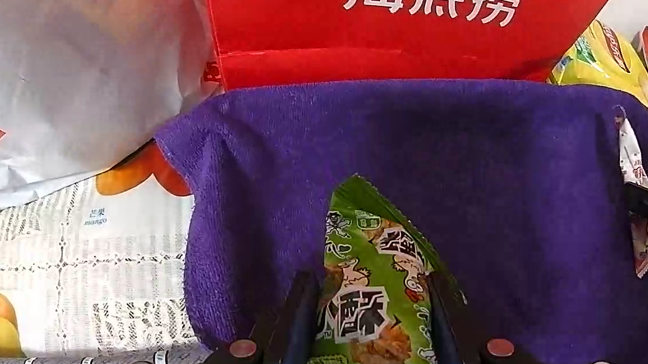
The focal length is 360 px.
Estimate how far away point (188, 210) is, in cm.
17.6
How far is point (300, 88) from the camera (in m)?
0.178
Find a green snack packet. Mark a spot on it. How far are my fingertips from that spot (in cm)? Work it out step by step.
Where the fingertips would meet: pixel (368, 283), depth: about 13.1 cm
Green snack packet: pixel (374, 359), depth: about 8.3 cm
Ahead = object depth - fingertip depth = 8.3 - 13.1 = -4.8 cm
Right of the fingertips: about 0.2 cm
Down from the fingertips: about 0.8 cm
Straight-line distance = sqrt(ahead^2 + right^2 + down^2) = sqrt((-4.8)^2 + 0.2^2 + 0.8^2) = 4.9 cm
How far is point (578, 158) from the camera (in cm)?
23.1
